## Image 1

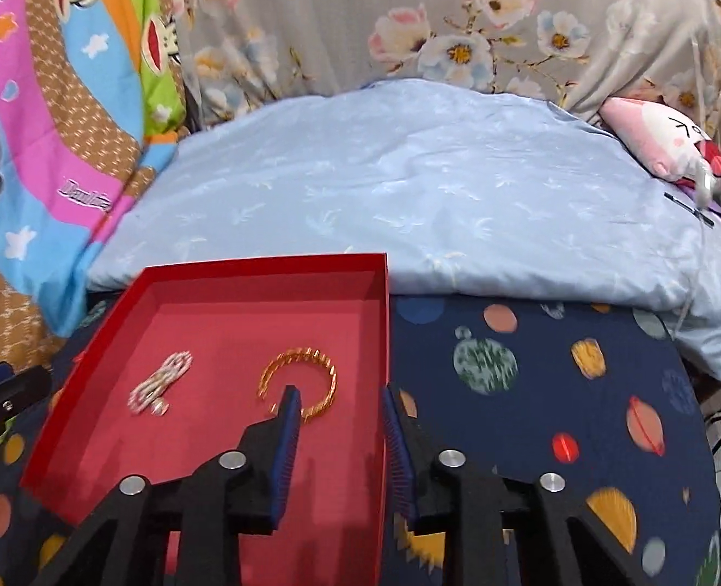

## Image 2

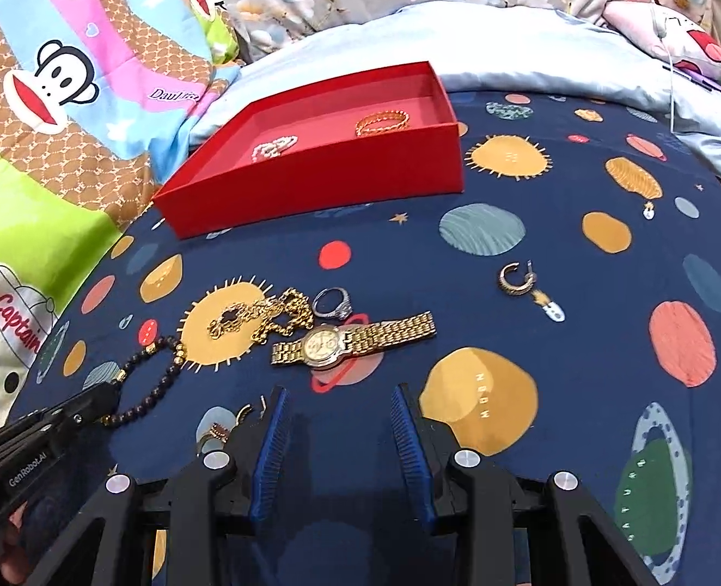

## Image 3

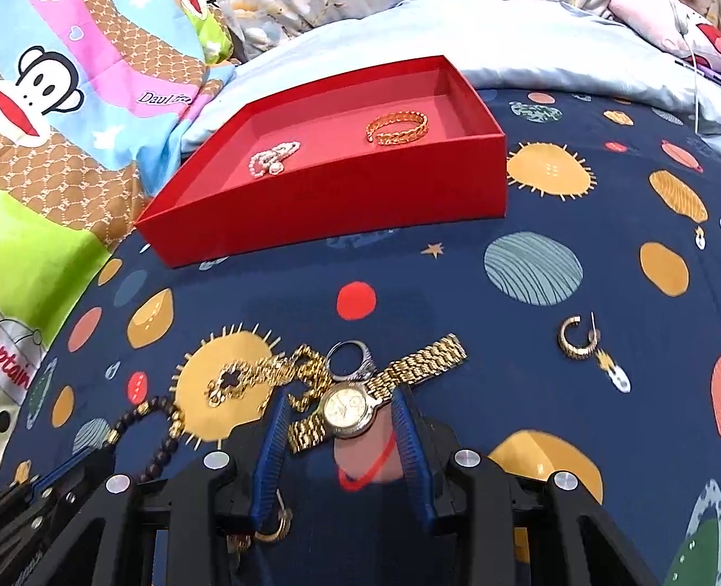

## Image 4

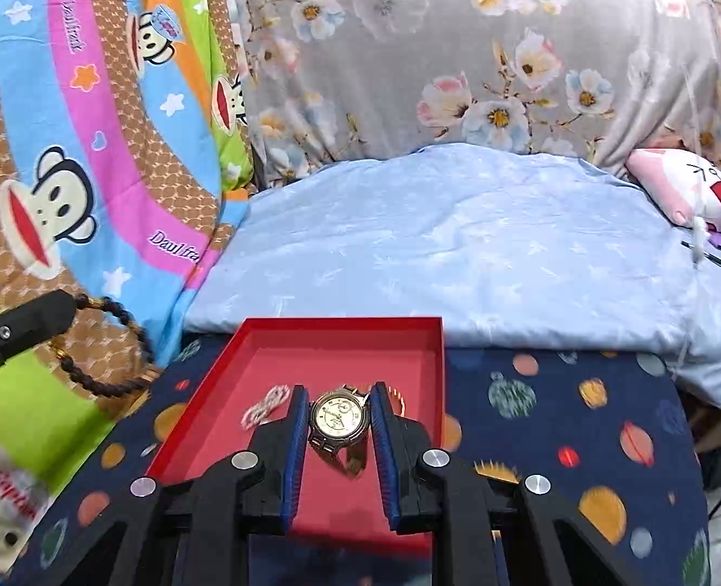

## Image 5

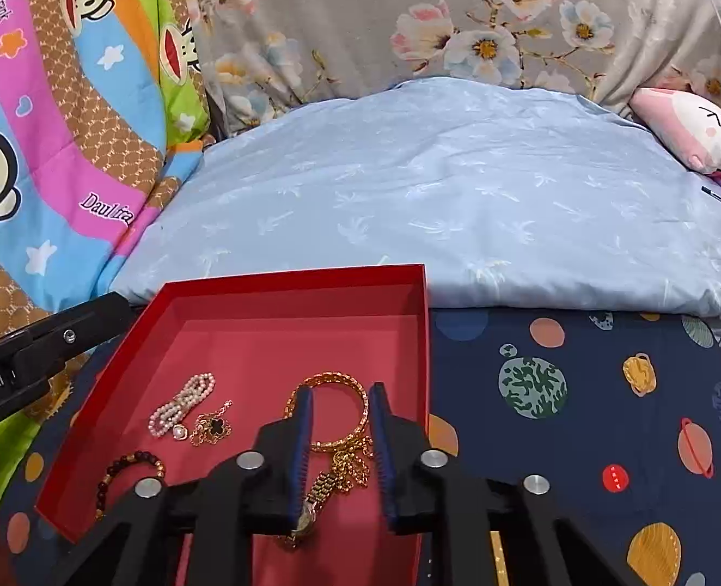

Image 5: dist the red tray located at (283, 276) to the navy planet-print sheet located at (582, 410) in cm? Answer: 24.3
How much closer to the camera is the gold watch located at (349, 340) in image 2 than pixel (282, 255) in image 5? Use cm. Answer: 16.1
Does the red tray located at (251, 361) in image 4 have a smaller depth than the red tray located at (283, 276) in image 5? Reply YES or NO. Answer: NO
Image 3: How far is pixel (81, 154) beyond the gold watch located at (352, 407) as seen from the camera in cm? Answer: 21.3
